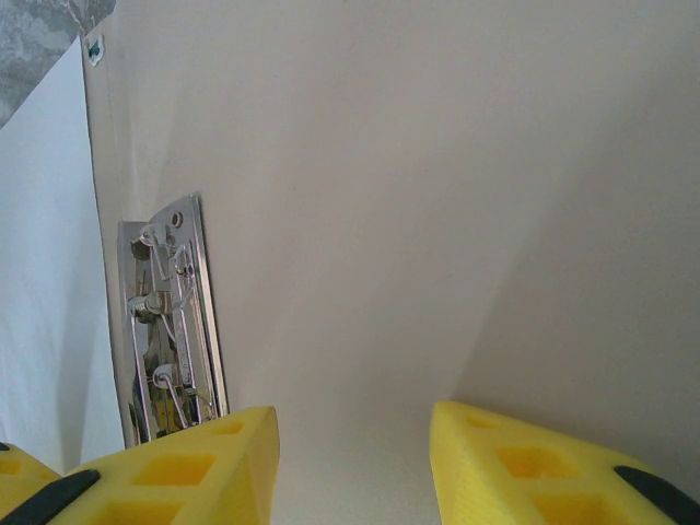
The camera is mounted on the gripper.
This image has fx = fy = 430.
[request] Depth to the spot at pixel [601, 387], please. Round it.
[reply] Approx. 3 in.
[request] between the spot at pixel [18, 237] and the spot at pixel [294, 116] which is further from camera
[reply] The spot at pixel [18, 237].
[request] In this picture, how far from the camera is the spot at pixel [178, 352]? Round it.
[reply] Approx. 6 in.
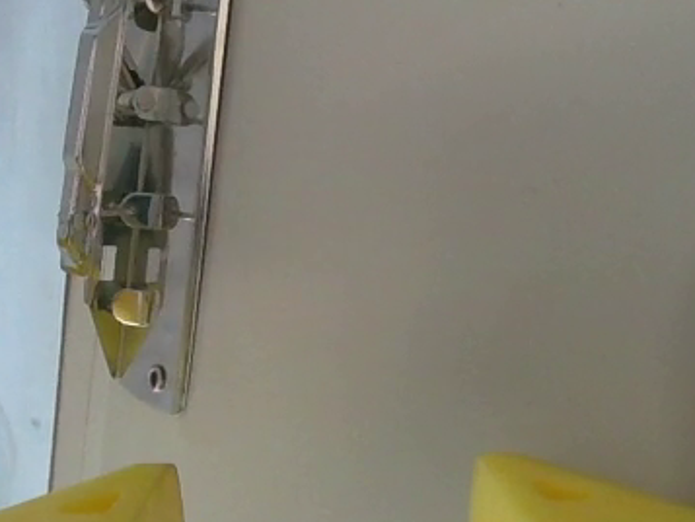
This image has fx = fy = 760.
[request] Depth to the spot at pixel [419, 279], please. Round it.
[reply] Approx. 5 in.
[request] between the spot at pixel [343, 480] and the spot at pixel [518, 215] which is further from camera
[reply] The spot at pixel [343, 480].
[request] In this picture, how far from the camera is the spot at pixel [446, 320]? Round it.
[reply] Approx. 4 in.
